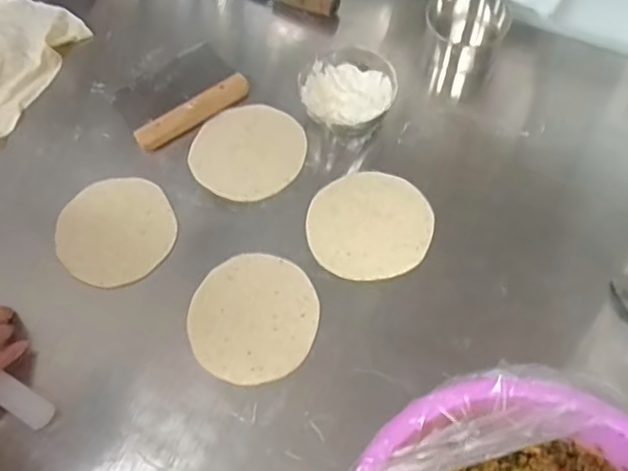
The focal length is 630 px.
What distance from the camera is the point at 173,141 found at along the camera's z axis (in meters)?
0.738

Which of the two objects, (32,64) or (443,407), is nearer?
(443,407)

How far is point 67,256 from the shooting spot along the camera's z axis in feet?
2.176

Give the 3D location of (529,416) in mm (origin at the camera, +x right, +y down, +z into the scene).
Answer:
(165, 138, 484)

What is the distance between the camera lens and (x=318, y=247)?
0.671m

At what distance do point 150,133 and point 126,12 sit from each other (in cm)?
38.6

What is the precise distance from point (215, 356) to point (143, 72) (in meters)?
0.392

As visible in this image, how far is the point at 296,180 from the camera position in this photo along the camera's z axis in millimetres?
711

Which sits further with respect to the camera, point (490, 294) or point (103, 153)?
point (103, 153)

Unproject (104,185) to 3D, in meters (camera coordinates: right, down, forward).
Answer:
(-0.239, -0.057, 0.707)

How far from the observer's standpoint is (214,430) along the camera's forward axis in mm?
586

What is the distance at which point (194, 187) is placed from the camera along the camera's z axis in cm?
71.0

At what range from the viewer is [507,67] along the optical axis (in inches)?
32.90

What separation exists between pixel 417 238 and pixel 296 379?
0.649 ft

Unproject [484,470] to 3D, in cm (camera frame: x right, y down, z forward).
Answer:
(13.8, 19.1, 51.3)

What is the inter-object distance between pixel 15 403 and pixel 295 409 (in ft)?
0.873

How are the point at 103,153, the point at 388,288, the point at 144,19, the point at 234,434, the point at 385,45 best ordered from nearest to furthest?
the point at 234,434, the point at 388,288, the point at 103,153, the point at 385,45, the point at 144,19

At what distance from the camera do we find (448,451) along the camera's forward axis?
1.539 feet

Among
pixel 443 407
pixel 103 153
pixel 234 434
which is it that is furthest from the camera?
pixel 103 153

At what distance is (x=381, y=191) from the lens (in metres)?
0.690

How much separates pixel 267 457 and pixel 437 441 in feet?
0.584

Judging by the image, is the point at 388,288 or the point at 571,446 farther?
the point at 388,288

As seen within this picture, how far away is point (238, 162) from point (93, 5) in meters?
0.444
